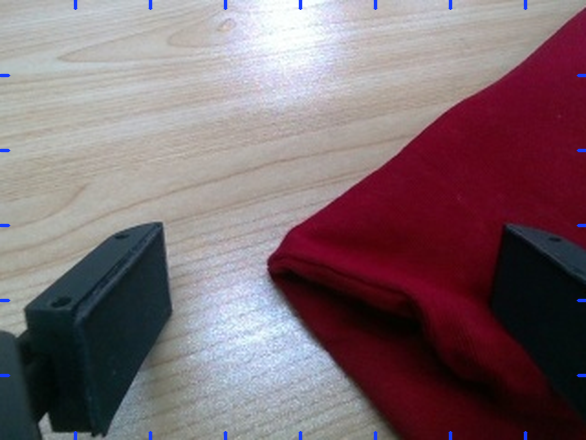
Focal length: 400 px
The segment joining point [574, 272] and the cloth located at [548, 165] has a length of five centimetres.
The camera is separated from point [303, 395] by nine centimetres.
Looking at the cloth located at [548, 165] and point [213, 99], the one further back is point [213, 99].
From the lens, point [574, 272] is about seven centimetres away.
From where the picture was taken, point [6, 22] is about sixteen centimetres away.
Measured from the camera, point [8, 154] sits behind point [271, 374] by three centimetres.
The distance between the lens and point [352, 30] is sixteen centimetres.
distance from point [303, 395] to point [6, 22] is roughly eighteen centimetres
